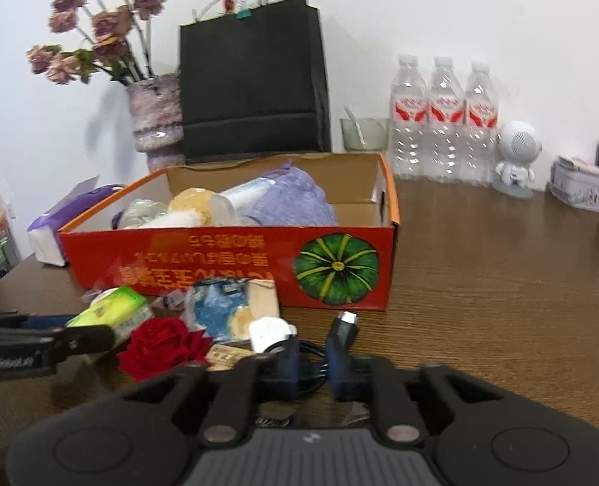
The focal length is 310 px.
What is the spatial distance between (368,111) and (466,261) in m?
0.363

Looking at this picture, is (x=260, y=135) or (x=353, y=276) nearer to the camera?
(x=353, y=276)

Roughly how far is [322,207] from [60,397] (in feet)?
0.929

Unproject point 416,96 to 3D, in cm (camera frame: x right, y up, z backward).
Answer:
(18.4, 23.9, -43.8)

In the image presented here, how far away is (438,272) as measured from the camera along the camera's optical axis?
0.845 ft

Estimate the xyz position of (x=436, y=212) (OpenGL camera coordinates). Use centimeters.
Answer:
(17.8, 4.3, -38.2)

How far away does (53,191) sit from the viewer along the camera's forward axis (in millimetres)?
877

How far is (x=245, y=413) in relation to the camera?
0.061 metres

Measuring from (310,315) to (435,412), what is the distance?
16.0 cm

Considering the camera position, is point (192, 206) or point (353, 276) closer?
point (353, 276)

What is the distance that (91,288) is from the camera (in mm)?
282

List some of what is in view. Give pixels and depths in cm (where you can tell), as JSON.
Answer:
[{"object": "black cable", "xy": [312, 364]}, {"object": "box", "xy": [228, 256], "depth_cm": 21.9}]

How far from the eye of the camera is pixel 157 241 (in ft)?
0.743

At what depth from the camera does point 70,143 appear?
2.481 ft

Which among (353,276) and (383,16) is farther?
(383,16)

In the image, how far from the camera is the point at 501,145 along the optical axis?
1.407 feet

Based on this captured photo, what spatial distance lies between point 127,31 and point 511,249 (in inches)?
26.10

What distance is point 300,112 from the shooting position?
446 millimetres
